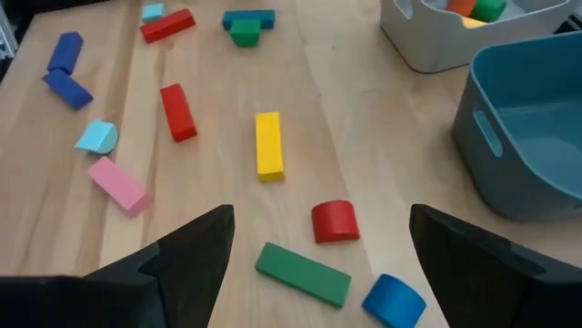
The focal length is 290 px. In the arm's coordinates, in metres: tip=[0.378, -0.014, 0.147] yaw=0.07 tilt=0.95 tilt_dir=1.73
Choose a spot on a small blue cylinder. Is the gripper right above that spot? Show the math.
Small blue cylinder: pixel (394, 299)
Spot straight below the gripper: (328, 288)
Offset right in the picture ≈ 0.045 m
Offset up in the picture ≈ -0.010 m
Picture right, in the arm's axes = (cos(yaw), sin(yaw)) = (cos(0.07), sin(0.07)) = (0.998, 0.070)
Picture up, in the arm's axes = (-sin(yaw), cos(yaw)) = (-0.070, 0.998)
Move = offset right * picture right + offset up * picture up = 0.045 * (0.998, 0.070) + (-0.010) * (-0.070, 0.998) = (0.046, -0.007) m
Goal = tip + move = (0.378, -0.014) + (0.046, -0.007) = (0.424, -0.021) m
Length of the move = sqrt(0.046^2 + (-0.007)^2) = 0.047 m
Lined up (within 0.02 m)? 0.047 >= 0.02, so no
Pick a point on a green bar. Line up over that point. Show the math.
Green bar: pixel (302, 272)
Spot straight below the gripper: (328, 288)
Offset right in the picture ≈ -0.020 m
Offset up in the picture ≈ 0.011 m
Picture right, in the arm's axes = (cos(yaw), sin(yaw)) = (cos(0.07), sin(0.07)) = (0.998, 0.070)
Picture up, in the arm's axes = (-sin(yaw), cos(yaw)) = (-0.070, 0.998)
Move = offset right * picture right + offset up * picture up = -0.020 * (0.998, 0.070) + 0.011 * (-0.070, 0.998) = (-0.021, 0.010) m
Goal = tip + move = (0.378, -0.014) + (-0.021, 0.010) = (0.357, -0.004) m
Length of the move = sqrt((-0.021)^2 + 0.010^2) = 0.023 m
Lined up to begin with (within 0.02 m)? 0.023 >= 0.02, so no
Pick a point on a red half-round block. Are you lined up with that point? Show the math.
Red half-round block: pixel (336, 221)
Spot straight below the gripper: (328, 288)
Offset right in the picture ≈ 0.009 m
Offset up in the picture ≈ 0.049 m
Picture right, in the arm's axes = (cos(yaw), sin(yaw)) = (cos(0.07), sin(0.07)) = (0.998, 0.070)
Picture up, in the arm's axes = (-sin(yaw), cos(yaw)) = (-0.070, 0.998)
Move = offset right * picture right + offset up * picture up = 0.009 * (0.998, 0.070) + 0.049 * (-0.070, 0.998) = (0.006, 0.050) m
Goal = tip + move = (0.378, -0.014) + (0.006, 0.050) = (0.384, 0.036) m
Length of the move = sqrt(0.006^2 + 0.050^2) = 0.050 m
Lined up (within 0.02 m)? 0.050 >= 0.02, so no
